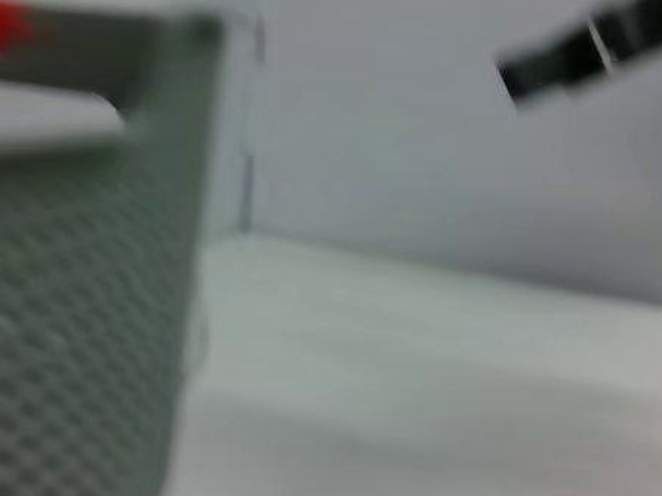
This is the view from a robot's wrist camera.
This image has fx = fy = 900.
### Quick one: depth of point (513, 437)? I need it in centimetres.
About 45.3cm.

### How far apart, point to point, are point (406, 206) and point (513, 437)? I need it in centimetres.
About 39.7cm.

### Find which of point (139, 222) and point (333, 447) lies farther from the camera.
Point (333, 447).

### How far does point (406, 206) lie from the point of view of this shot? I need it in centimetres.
About 82.7cm.

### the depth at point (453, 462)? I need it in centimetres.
About 41.7cm.

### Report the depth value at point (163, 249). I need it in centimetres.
About 29.8cm.

